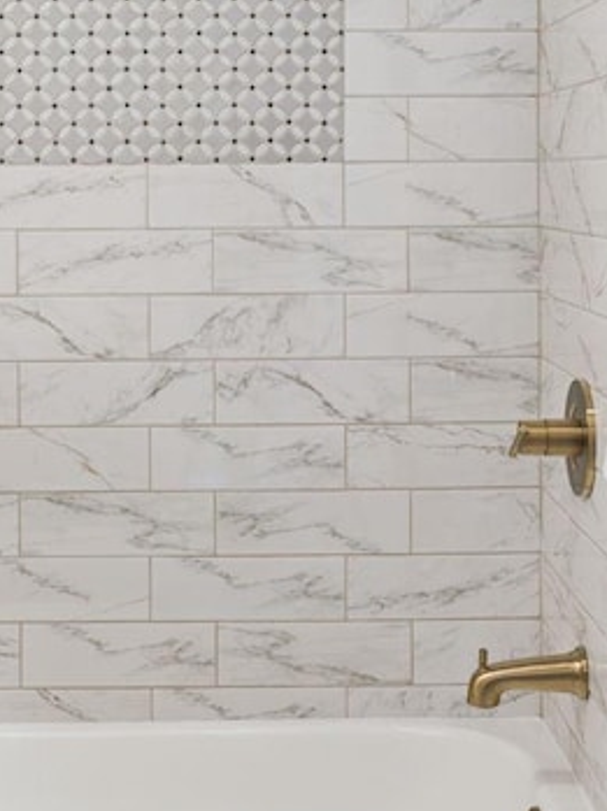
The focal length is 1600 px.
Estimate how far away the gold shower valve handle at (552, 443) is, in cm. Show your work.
Edges: (579, 380), (579, 499)
Actual size ~ 18.8 cm
Size in pixels = 499 - 380 = 119 px
Depth = focal length * actual size / size in pixels = 1600 * 18.8 / 119 = 252.8 cm
